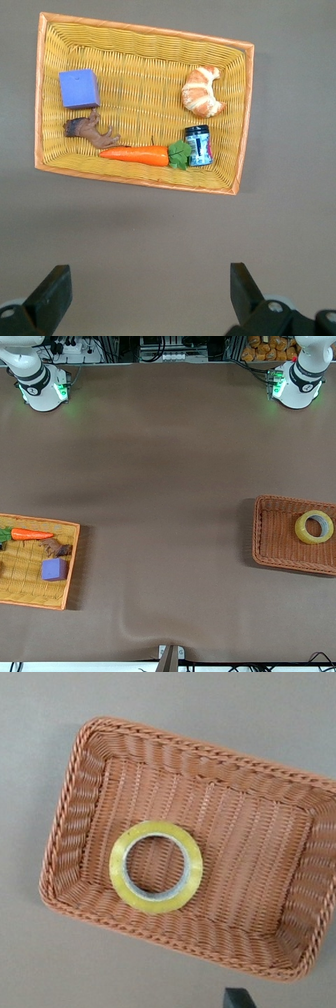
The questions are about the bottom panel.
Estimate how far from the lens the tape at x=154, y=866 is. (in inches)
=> 23.6 in
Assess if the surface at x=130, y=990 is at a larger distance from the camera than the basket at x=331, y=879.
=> Yes
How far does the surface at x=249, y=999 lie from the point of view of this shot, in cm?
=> 14.3 cm
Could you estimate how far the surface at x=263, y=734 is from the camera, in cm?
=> 58.3 cm
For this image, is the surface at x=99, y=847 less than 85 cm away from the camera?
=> Yes
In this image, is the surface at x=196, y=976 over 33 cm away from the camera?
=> Yes
